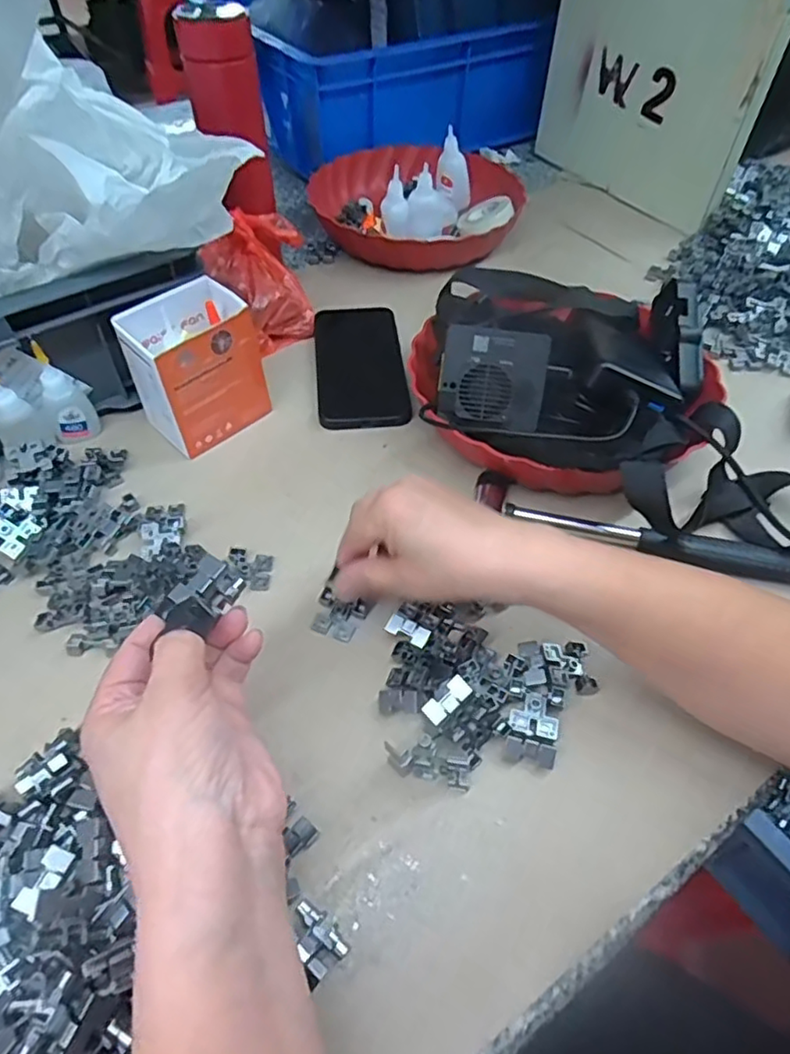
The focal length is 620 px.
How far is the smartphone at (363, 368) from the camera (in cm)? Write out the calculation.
Edges: (363, 308), (363, 429)
Physical span parallel to the image plane ≈ 11.2 cm
Apparent span = 429 − 308 = 121 px
Depth = focal length × physical span / apparent span = 620 × 11.2 / 121 = 57.4 cm
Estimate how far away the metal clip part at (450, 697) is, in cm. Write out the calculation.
Edges: (427, 719), (465, 681)
Physical span parallel to the image plane ≈ 3.0 cm
Apparent span = √((465 − 427)² + (719 − 681)²) = 54 px
Depth = focal length × physical span / apparent span = 620 × 3.0 / 54 = 34.4 cm
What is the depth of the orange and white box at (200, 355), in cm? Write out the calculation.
Edges: (166, 291), (233, 436)
Physical span parallel to the image plane ≈ 12.7 cm
Apparent span = √((233 − 166)² + (436 − 291)²) = 160 px
Depth = focal length × physical span / apparent span = 620 × 12.7 / 160 = 49.2 cm
